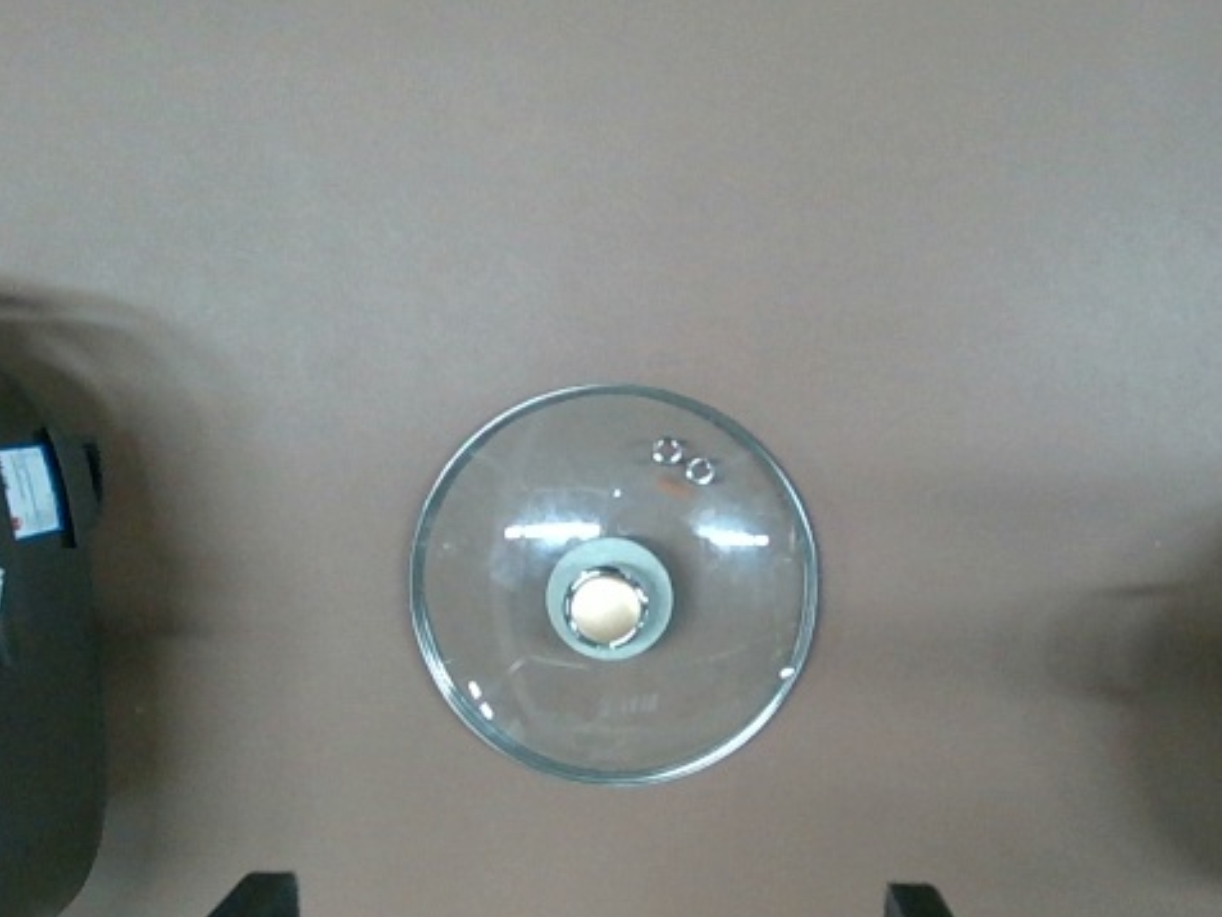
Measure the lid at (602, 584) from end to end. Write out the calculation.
Real span ≈ 23.9 cm
Opposite edges: (411, 584), (815, 584)
Span in the image = 815 − 411 = 404 px
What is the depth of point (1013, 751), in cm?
60.3
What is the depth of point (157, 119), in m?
0.547
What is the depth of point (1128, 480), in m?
0.575
